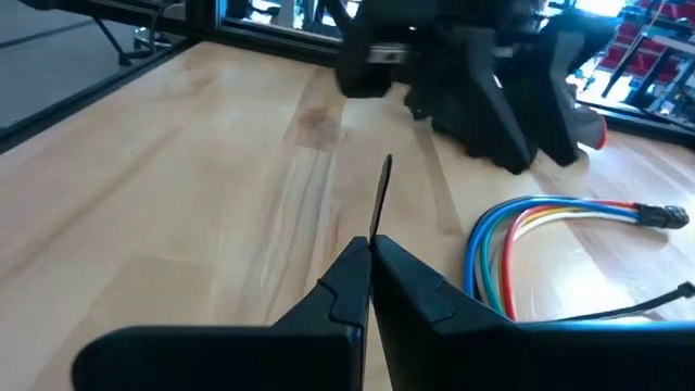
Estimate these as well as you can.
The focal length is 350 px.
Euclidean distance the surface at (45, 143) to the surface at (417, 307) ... 25.9 centimetres.
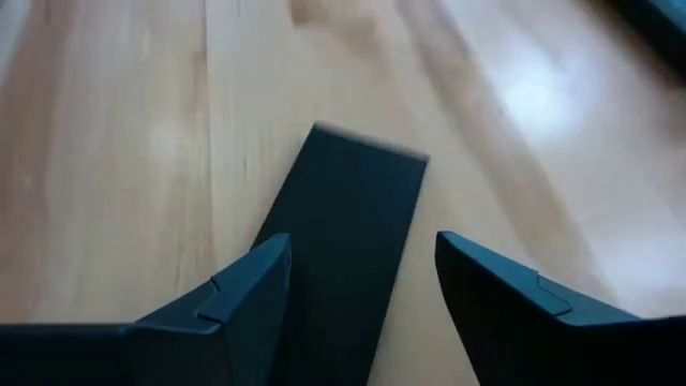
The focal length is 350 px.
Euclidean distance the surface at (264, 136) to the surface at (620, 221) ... 14.1 centimetres.
